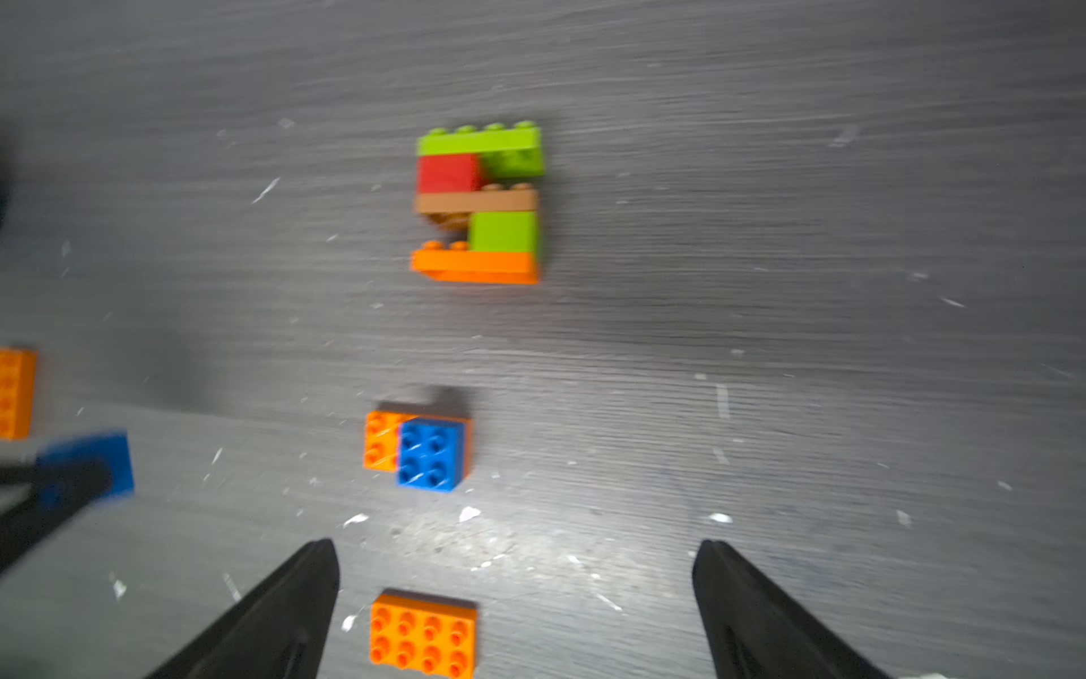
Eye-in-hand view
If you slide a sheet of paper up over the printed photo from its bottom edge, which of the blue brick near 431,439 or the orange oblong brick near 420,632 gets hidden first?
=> the orange oblong brick
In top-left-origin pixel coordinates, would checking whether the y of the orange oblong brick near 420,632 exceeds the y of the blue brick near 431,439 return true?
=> yes
